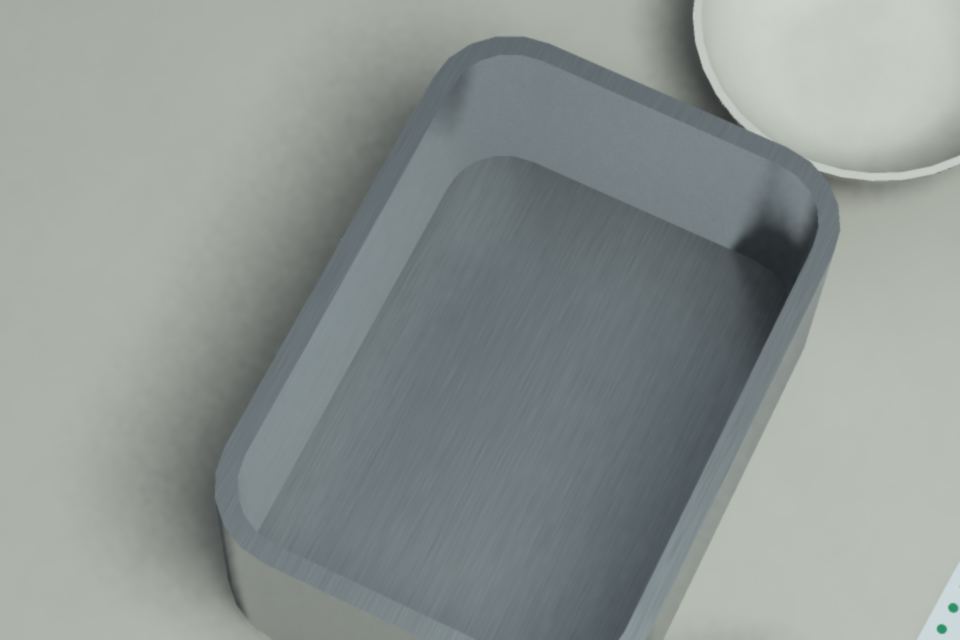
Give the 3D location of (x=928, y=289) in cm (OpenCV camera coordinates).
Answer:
(16.2, -1.1, 106.5)

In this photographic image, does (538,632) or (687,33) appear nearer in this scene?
(538,632)

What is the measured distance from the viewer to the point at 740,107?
3.515ft

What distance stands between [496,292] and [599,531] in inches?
3.82

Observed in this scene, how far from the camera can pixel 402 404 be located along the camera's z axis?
1.04 metres

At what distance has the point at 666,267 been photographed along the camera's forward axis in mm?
1062

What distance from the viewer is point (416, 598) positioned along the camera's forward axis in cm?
100.9

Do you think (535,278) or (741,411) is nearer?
(741,411)

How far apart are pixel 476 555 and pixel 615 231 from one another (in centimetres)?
13.4

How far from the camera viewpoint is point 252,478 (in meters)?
0.97

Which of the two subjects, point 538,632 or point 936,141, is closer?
point 538,632

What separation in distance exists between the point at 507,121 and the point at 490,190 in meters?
0.03

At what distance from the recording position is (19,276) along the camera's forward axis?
1.06 m

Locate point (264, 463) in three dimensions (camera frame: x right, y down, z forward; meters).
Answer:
(-0.071, 0.048, 0.981)

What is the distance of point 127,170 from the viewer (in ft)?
3.53

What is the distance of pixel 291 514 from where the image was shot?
40.17 inches

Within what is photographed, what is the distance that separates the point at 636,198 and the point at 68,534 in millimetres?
235
